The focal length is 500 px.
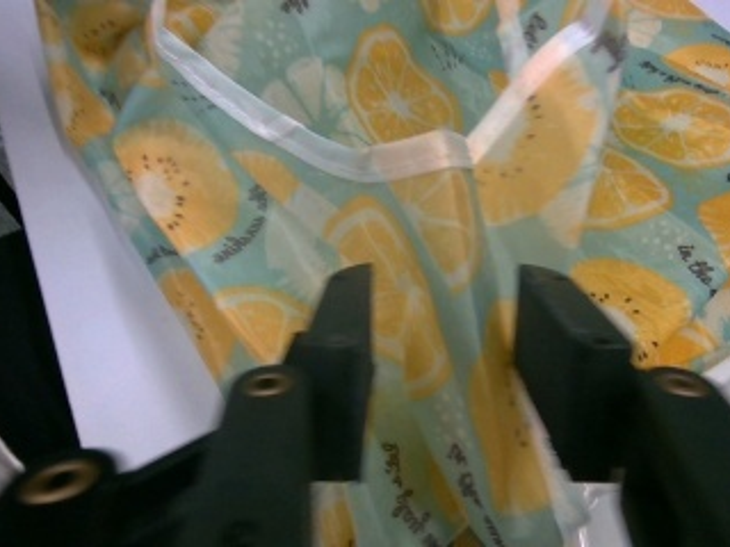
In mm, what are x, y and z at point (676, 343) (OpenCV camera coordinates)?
(89, 20, 134)

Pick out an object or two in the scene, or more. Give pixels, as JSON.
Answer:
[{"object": "bag", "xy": [457, 343]}]

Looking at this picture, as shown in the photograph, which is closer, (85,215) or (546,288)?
(546,288)

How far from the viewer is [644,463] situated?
2.32 inches

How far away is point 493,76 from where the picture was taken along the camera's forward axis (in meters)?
0.211

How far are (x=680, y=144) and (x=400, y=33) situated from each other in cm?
12.6

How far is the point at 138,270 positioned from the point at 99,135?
0.208 ft

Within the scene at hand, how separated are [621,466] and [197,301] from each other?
141mm

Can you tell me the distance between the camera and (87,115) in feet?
0.714

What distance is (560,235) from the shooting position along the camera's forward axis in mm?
152

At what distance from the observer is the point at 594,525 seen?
0.140m

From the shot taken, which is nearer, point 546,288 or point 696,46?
point 546,288

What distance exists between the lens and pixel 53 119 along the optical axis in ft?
0.783

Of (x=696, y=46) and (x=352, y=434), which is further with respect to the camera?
(x=696, y=46)

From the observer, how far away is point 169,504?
6.3 centimetres

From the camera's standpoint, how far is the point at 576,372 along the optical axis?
6.9cm

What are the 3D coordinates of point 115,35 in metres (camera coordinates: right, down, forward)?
(-0.109, -0.104, 0.224)

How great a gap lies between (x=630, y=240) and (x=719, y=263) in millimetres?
26
